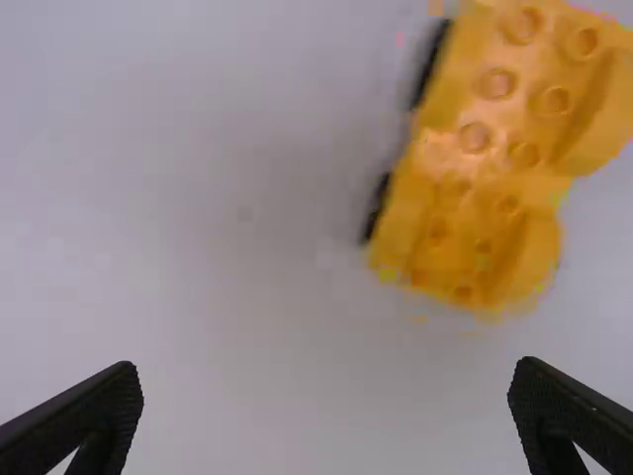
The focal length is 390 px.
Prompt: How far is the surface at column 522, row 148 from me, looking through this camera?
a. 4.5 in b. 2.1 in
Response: a.

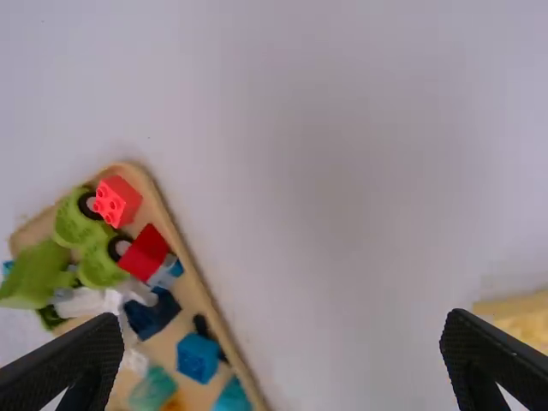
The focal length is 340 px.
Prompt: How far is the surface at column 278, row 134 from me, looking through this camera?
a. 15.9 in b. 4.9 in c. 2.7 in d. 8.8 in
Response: d.

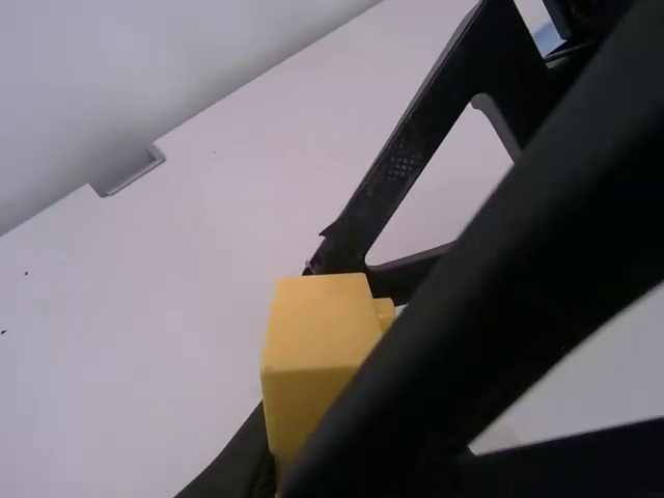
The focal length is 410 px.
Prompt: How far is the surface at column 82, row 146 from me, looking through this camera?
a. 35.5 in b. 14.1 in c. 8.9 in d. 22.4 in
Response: b.

